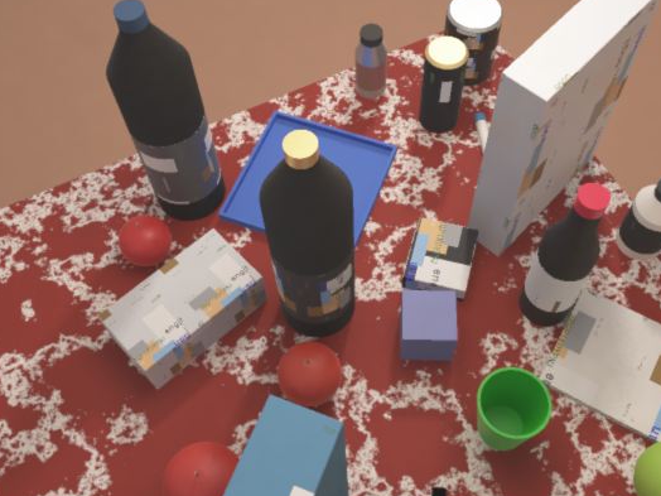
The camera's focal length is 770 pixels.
Input: Depth of the spot at pixel column 263, row 377 from the viewer?
[A] 69 inches [B] 17 inches [C] 35 inches
Output: [C]
Input: depth of the bottle located at column 651, row 218
[A] 58 inches [B] 34 inches
Output: [B]
Input: Does the spot at pixel column 606, row 290 lie beyond 15 inches of the camera?
[A] No [B] Yes
Output: [B]
Input: Roughly how much farther back than the block located at column 428, row 324 is the spot at pixel column 254, row 172?
[A] 7 inches [B] 4 inches
Output: [A]
Input: How far from the camera would you say the box located at column 440, row 258 is?
[A] 36 inches [B] 63 inches
Output: [A]
